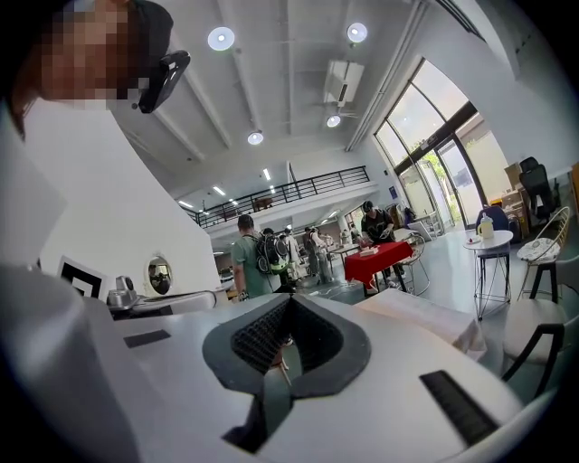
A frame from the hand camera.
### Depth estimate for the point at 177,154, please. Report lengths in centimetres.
~453.7 centimetres.

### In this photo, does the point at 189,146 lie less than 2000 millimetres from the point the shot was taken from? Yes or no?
No.

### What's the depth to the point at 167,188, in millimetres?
~5550 millimetres.

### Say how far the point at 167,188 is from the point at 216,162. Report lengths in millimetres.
~3134 millimetres.

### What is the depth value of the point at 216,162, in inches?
~218.6 inches.

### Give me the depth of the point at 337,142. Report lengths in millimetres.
~5464 millimetres.

